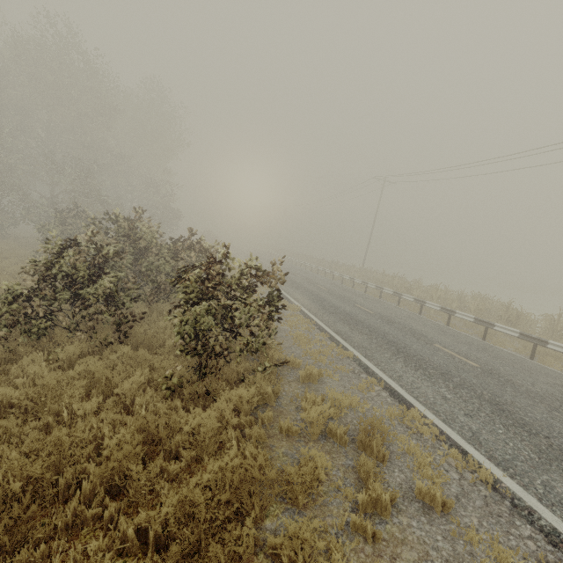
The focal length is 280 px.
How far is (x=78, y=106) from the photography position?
23.7 metres

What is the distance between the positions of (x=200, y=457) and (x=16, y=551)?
2.10 meters

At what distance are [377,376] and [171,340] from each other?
18.1 feet

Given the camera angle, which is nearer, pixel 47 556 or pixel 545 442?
pixel 47 556

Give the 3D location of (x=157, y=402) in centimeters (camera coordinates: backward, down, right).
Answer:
(-509, 219, -223)

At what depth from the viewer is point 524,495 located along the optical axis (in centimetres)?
404

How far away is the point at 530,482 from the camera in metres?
4.28

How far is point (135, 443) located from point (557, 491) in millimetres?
6067

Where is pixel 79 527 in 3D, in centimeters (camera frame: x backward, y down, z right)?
(-315, 276, -226)

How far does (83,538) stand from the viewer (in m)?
3.05

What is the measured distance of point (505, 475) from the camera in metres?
4.38

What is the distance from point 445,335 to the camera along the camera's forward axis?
39.3 ft

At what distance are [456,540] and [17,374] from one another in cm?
759

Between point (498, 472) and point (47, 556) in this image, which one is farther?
point (498, 472)

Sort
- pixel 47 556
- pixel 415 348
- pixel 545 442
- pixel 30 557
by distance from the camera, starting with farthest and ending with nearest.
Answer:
pixel 415 348 > pixel 545 442 > pixel 47 556 > pixel 30 557

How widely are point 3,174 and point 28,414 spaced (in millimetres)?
26855

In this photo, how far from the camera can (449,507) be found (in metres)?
3.69

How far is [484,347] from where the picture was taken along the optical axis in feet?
36.7

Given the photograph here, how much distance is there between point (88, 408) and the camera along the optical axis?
14.8ft

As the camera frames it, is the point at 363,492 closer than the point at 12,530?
No

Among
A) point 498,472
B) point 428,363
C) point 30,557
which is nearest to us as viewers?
point 30,557

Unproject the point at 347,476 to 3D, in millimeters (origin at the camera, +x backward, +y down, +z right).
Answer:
(-4145, 2869, 965)
